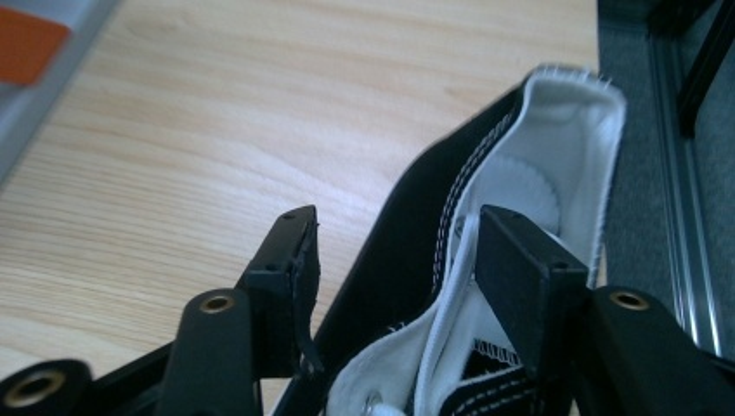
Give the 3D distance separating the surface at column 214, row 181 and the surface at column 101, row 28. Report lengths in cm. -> approximately 11.9 centimetres
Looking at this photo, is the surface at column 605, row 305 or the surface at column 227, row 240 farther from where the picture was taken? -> the surface at column 227, row 240
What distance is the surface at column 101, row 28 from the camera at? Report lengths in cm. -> approximately 20.5 centimetres
